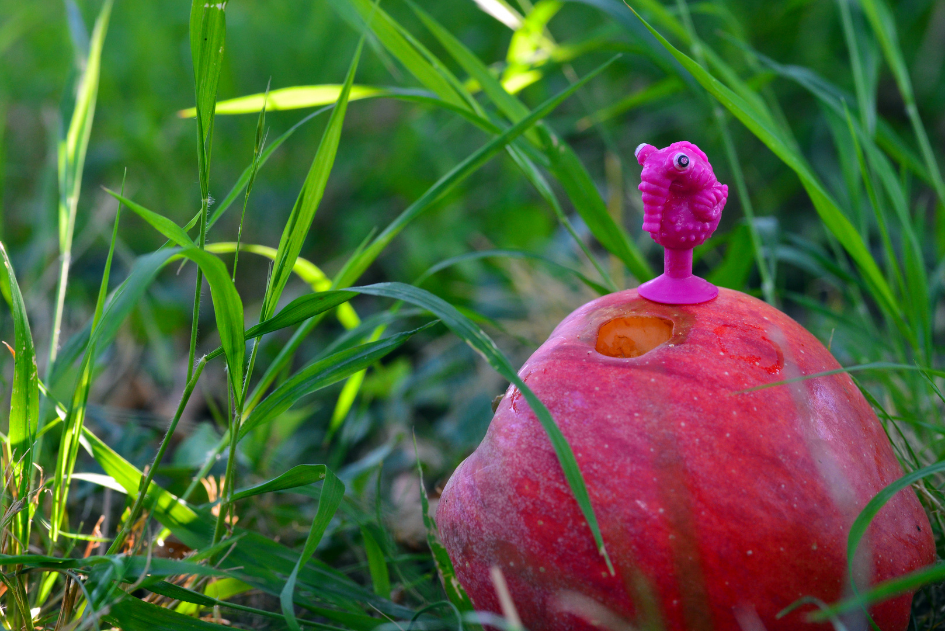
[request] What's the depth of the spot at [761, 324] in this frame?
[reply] 0.244 meters
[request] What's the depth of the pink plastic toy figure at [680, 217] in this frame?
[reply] 0.249 meters
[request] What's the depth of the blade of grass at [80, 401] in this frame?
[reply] 0.248 meters
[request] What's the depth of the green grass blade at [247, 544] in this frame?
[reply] 0.268 meters
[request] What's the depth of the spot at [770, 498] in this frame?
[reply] 0.218 meters
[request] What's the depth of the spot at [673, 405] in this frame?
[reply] 0.225 meters
